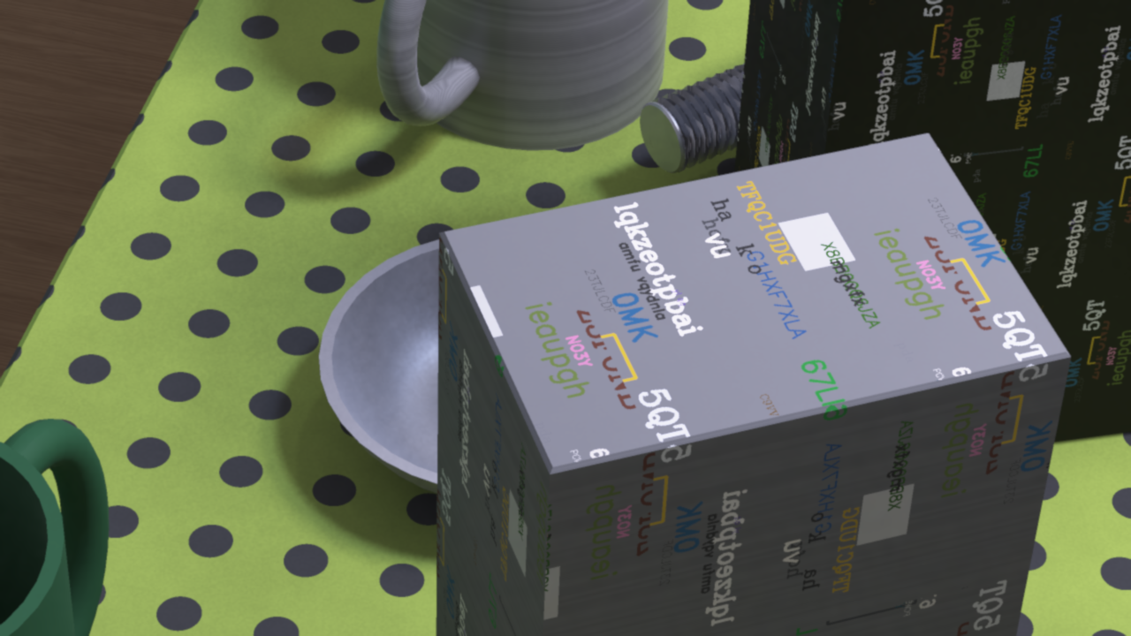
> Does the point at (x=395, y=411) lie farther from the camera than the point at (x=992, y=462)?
yes
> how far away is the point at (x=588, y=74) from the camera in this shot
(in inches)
33.3
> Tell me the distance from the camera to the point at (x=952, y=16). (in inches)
27.0
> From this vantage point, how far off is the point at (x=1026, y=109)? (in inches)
27.9
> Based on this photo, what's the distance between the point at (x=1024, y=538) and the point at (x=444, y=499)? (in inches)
4.5
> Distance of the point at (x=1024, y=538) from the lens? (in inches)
24.2
